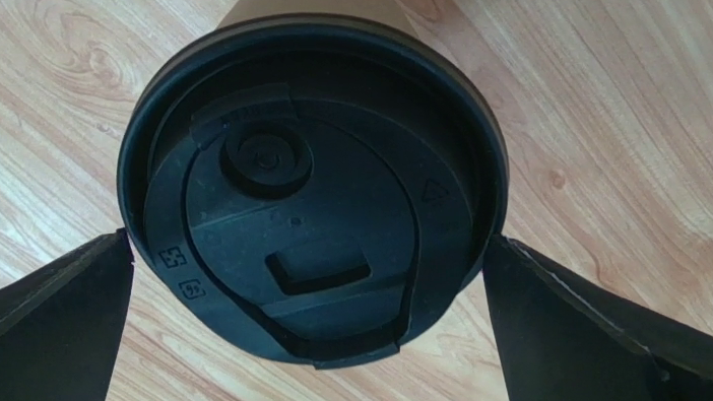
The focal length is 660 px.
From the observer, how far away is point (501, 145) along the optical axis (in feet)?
0.460

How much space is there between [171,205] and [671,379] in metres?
0.095

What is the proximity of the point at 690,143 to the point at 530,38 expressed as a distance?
0.257 feet

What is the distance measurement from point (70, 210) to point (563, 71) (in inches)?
7.88

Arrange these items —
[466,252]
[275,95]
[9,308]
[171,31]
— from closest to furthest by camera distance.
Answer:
[9,308] → [275,95] → [466,252] → [171,31]

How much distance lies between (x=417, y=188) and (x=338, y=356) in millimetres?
49

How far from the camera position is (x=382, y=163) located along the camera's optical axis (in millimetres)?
129

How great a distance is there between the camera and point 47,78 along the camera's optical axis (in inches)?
9.06

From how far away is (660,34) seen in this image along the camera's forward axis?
0.745 feet

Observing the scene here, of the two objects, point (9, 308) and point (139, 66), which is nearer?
point (9, 308)

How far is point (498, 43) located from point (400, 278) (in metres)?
0.115

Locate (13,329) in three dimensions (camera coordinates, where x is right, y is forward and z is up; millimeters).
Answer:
(-49, 90, -18)

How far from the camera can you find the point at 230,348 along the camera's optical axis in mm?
315

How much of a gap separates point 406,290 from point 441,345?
0.177 meters

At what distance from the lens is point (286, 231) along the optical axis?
0.138 meters

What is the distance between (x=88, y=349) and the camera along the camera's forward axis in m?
0.120

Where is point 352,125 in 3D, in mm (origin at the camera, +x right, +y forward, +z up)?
(-1, 124, 14)

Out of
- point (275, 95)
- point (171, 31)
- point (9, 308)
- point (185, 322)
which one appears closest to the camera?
point (9, 308)

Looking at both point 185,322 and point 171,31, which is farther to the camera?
point 185,322

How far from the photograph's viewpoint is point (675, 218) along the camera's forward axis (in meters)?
0.274

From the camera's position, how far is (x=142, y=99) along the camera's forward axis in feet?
0.432

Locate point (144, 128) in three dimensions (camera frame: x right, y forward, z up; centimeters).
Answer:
(-4.4, 13.3, 1.5)

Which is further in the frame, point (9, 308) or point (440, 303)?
point (440, 303)
